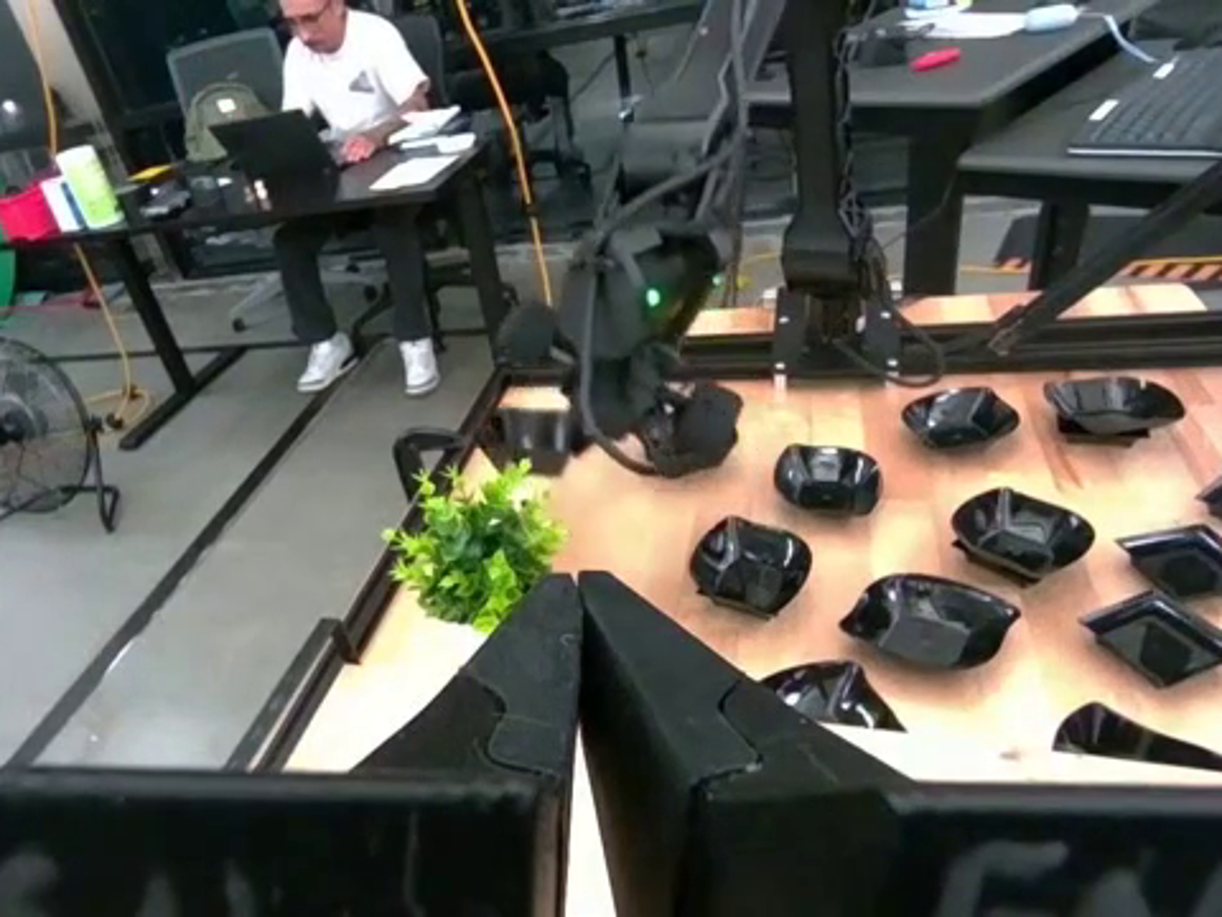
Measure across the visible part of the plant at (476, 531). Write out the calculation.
True size ≈ 11.4 cm
Edges: (421, 594), (529, 472)
Apparent size = sqrt((529 - 421)^2 + (594 - 472)^2) = 163 px
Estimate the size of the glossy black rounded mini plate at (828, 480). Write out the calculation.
True size ≈ 8.1 cm
Edges: (774, 475), (878, 483)
Apparent size = sqrt((878 - 774)^2 + (483 - 475)^2) = 104 px
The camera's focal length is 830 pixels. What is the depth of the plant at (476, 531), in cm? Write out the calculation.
Depth = focal length * true size / apparent size = 830 * 11.4 / 163 = 58.0 cm
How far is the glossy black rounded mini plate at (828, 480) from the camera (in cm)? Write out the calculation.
Depth = focal length * true size / apparent size = 830 * 8.1 / 104 = 64.6 cm
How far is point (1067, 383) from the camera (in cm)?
70.0
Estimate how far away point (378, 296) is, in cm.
311.3
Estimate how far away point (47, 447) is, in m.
2.34
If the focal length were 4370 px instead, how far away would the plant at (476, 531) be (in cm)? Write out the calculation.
Depth = focal length * true size / apparent size = 4370 * 11.4 / 163 = 305.6 cm
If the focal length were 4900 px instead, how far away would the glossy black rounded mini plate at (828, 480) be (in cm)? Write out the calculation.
Depth = focal length * true size / apparent size = 4900 * 8.1 / 104 = 381.6 cm
